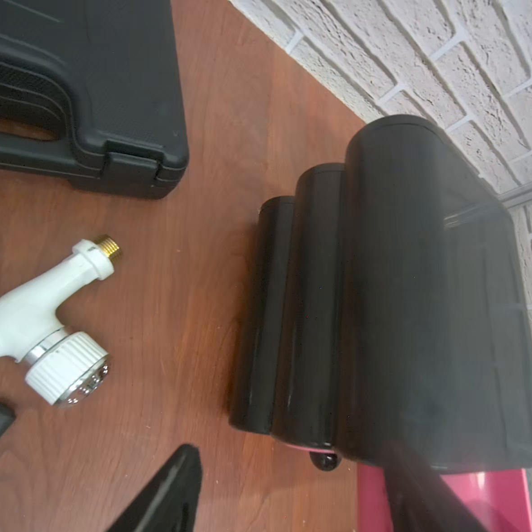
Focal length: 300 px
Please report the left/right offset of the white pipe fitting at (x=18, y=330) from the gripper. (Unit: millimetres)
157 to the left

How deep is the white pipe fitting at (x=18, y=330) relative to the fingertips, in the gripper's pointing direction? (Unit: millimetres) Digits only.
78

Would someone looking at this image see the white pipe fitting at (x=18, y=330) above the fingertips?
yes

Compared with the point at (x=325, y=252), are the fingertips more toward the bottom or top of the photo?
bottom

